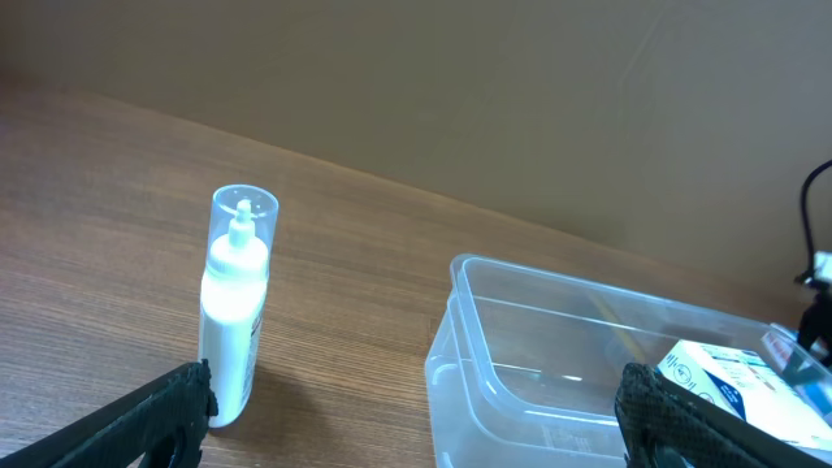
Which thirds line could the bottle @ <243, 209> reach without crossing the centre of the frame: left or right?
A) right B) left
-> B) left
For someone facing the lens head-on, which arm, left or right, would have to reach across their body to touch the container @ <544, 330>?
A) left B) right
-> B) right
If the gripper closed right now aiming at the bottle @ <243, 209>, on which side of the bottle @ <243, 209>, from the camera's view, would the gripper close, left or right?
A) right B) left
-> A) right
